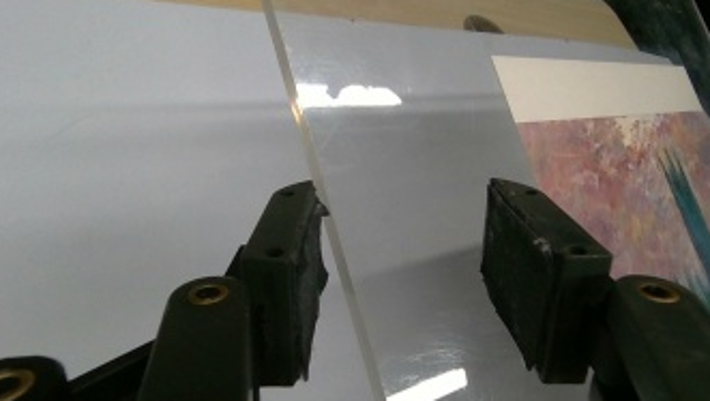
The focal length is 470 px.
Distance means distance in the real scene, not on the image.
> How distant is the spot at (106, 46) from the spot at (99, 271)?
Close to 9.8 centimeters.
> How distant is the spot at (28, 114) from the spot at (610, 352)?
Close to 19.6 centimeters.
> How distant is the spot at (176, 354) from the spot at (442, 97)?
Close to 24.6 centimeters.
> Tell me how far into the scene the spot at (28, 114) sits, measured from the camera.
Close to 17.3 centimeters.
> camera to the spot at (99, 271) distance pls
Roughly 16.0 centimeters.
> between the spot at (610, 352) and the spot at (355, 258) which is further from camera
It would be the spot at (355, 258).
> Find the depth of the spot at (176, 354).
Roughly 6.1 centimeters from the viewpoint.
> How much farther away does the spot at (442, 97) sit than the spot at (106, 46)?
Around 8.2 centimeters deeper.
